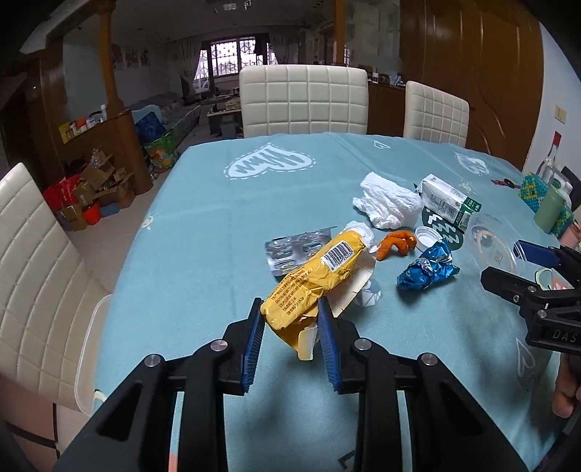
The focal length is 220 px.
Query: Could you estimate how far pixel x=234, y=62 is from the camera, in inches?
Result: approximately 157 inches
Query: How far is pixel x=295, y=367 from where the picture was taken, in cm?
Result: approximately 15 centimeters
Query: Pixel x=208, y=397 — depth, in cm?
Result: approximately 5 centimeters
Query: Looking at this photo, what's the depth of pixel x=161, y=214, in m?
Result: approximately 0.29 meters
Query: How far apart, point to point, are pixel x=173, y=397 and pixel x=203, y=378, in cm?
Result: approximately 2 centimeters
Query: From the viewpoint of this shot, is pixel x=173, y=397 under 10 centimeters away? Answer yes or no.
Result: yes
